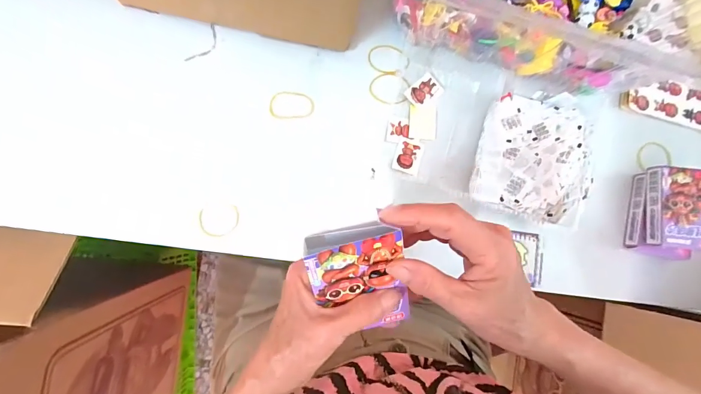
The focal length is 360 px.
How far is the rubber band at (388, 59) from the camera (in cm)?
42.1
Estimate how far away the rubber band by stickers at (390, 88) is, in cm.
42.0
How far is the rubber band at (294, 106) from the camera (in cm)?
40.7
